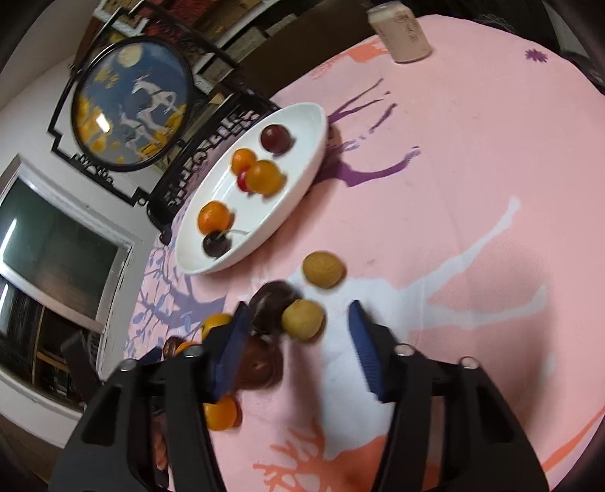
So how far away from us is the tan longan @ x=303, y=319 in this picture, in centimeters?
13.1 cm
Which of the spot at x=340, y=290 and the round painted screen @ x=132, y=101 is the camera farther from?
The round painted screen @ x=132, y=101
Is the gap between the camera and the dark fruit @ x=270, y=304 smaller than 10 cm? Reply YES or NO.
NO
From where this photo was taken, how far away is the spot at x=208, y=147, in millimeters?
442 mm
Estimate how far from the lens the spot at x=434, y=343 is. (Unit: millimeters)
92 mm
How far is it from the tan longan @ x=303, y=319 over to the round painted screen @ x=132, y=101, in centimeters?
51.6 cm
